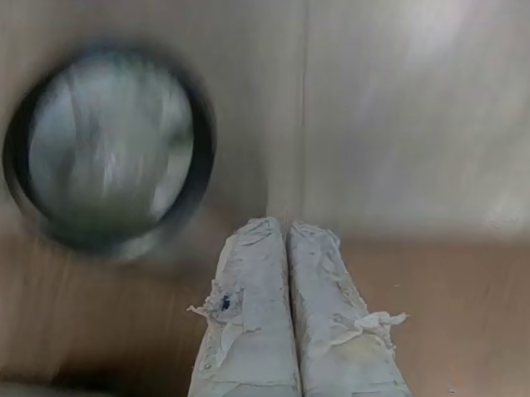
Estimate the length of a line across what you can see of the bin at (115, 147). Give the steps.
Real span ~ 20.8 cm
Endpoints: (15, 105), (207, 187)
Span in the image = sqrt((207 - 15)**2 + (187 - 105)**2) = 209 px
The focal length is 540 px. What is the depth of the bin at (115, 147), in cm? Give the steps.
Depth = focal length * real span / span in the image = 540 * 20.8 / 209 = 53.7 cm
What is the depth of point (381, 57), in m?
0.81
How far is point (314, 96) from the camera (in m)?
0.82
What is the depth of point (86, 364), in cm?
85.2
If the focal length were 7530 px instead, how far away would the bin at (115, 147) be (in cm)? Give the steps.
Depth = focal length * real span / span in the image = 7530 * 20.8 / 209 = 749.4 cm
